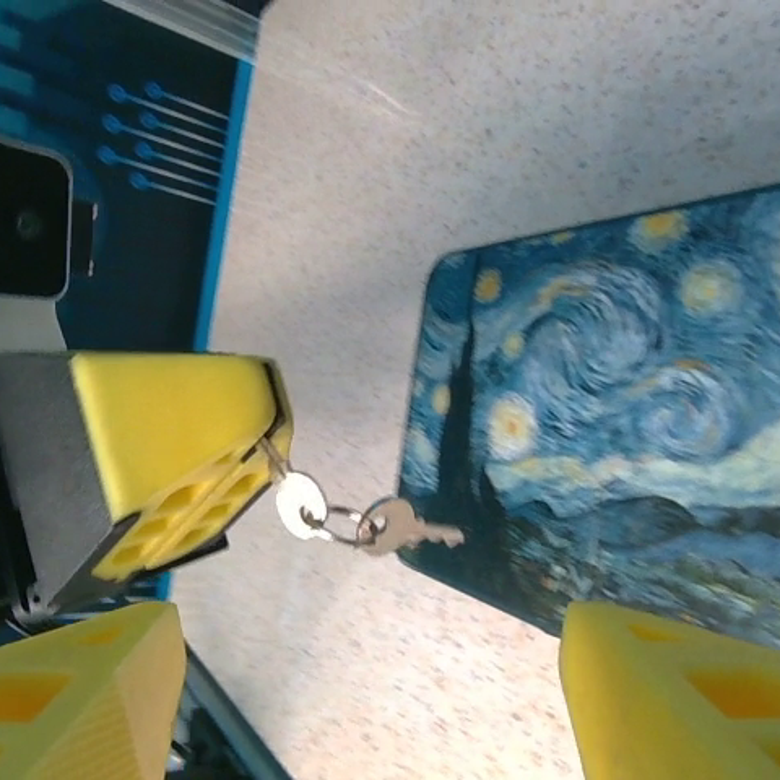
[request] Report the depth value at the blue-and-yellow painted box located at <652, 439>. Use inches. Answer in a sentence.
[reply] Measured from the camera, the blue-and-yellow painted box located at <652, 439> is 7 inches away.
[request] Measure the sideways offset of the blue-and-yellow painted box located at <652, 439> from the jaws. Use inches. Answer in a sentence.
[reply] The off-center distance of the blue-and-yellow painted box located at <652, 439> from the gripper centerline is 3 inches to the right.
